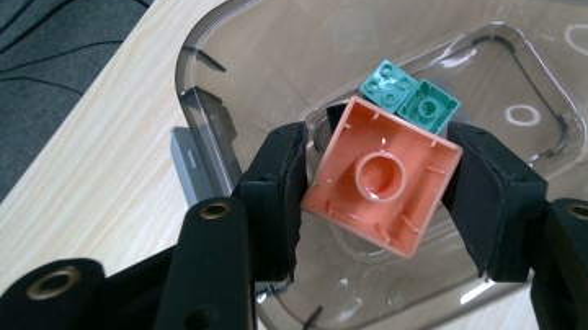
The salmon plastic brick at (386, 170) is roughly 32 millimeters across.
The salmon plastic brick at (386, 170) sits 96 millimeters from the camera.
